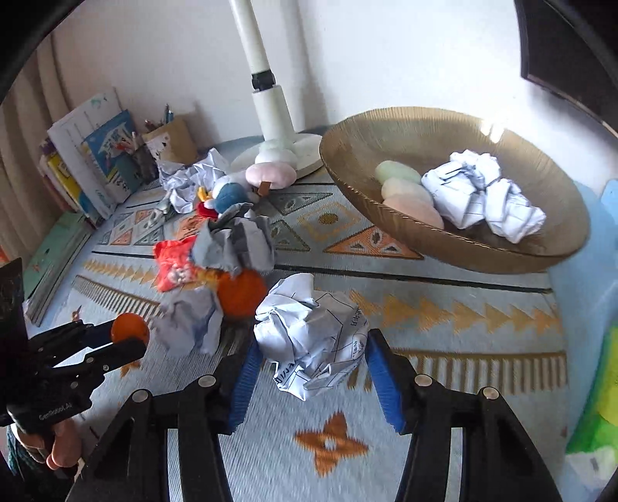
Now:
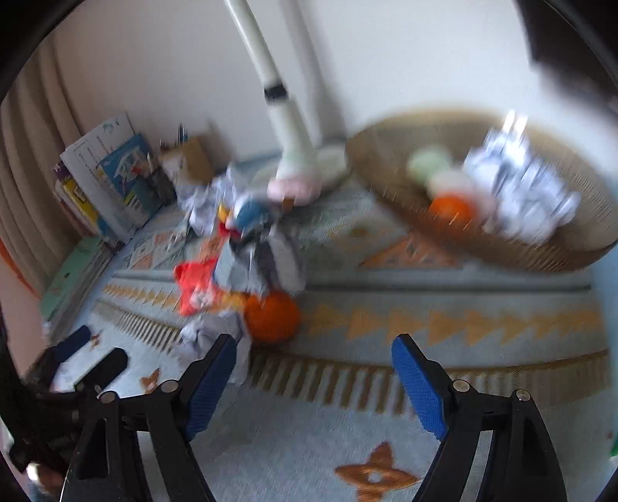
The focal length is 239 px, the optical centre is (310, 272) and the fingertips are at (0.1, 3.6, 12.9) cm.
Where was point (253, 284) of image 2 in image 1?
[227, 263]
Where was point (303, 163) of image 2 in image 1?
[282, 149]
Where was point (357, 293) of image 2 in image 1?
[321, 274]
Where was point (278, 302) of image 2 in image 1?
[249, 281]
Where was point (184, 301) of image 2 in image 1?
[162, 276]
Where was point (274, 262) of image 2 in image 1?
[247, 243]
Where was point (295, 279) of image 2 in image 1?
[265, 259]
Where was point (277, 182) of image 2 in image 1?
[255, 166]
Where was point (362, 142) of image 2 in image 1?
[337, 136]
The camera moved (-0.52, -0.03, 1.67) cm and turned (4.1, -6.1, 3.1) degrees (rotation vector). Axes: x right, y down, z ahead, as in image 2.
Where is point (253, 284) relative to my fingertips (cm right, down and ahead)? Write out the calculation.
Match in image 1: (227, 263)
Lens distortion: small
Without the rotation = (227, 263) rotated by (-4.1, 6.1, -3.1) degrees = (255, 284)
Disparity in x = 255 - 253 = 2 px, too small to triangulate
Depth ~ 15.1 cm
Right of the camera = (x - centre x) * depth / focal length = (253 - 310) * 15.1 / 239 = -3.6 cm
Down from the camera = (y - centre y) * depth / focal length = (284 - 272) * 15.1 / 239 = 0.8 cm
Offset = (right, down, depth) - fingertips = (-3.6, 0.8, 15.1) - (0.1, 3.6, 12.9) = (-3.7, -2.8, 2.2) cm
If I closed now, would that point be between the fingertips? no
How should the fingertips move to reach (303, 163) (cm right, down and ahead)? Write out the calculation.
Match in image 1: (282, 149)
Lens distortion: too large to triangulate
Depth ~ 26.7 cm
Right of the camera ~ -0.9 cm
Down from the camera ~ -13.2 cm
Offset = (right, down, depth) - fingertips = (-0.9, -13.2, 26.7) - (0.1, 3.6, 12.9) = (-1.0, -16.8, 13.8) cm
If I closed now, would that point be between the fingertips? no
